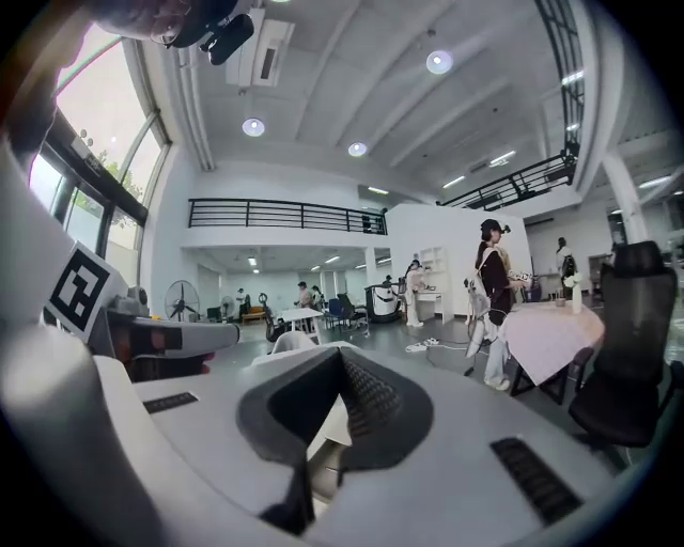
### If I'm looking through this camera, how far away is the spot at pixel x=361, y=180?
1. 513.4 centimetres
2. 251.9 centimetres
1

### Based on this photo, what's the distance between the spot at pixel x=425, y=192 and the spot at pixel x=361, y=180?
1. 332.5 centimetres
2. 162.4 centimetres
1

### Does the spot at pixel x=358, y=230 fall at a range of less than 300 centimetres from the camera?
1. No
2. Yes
1

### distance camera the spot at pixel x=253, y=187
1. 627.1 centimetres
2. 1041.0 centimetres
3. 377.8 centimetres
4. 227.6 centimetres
3

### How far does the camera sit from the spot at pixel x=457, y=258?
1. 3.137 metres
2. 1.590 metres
1

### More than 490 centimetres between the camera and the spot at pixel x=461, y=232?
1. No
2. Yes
1

